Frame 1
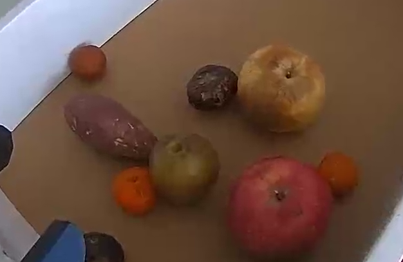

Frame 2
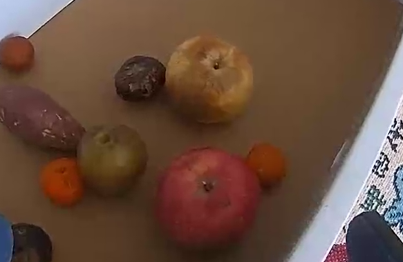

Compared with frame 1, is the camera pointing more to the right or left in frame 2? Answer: right
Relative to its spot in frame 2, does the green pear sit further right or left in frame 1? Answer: right
